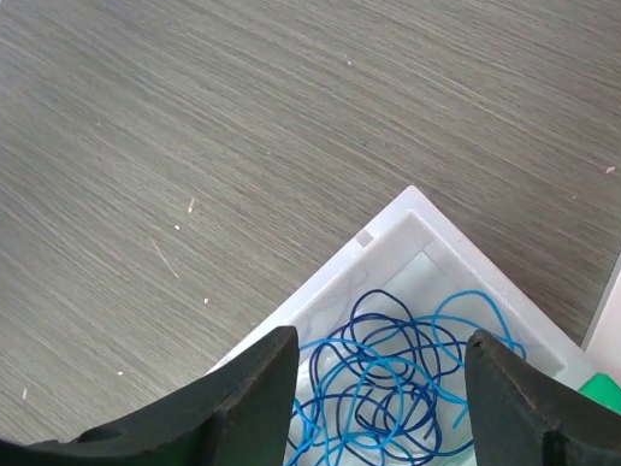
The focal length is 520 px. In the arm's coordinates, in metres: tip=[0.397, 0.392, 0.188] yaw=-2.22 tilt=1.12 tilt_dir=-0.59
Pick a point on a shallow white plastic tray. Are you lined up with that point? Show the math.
Shallow white plastic tray: pixel (410, 257)
Spot straight below the gripper: (419, 372)
Offset right in the picture ≈ -0.002 m
Offset up in the picture ≈ 0.065 m
Picture right, in the arm's axes = (cos(yaw), sin(yaw)) = (cos(-2.22), sin(-2.22)) = (-0.605, -0.797)
Picture up, in the arm's axes = (-sin(yaw), cos(yaw)) = (0.797, -0.605)
Move = offset right × picture right + offset up × picture up = -0.002 × (-0.605, -0.797) + 0.065 × (0.797, -0.605) = (0.053, -0.038) m
Goal = tip + move = (0.397, 0.392) + (0.053, -0.038) = (0.450, 0.354) m
Distance to move = √(0.053² + (-0.038)²) = 0.065 m
Lined up (within 0.02 m)? 0.065 ≥ 0.02, so no
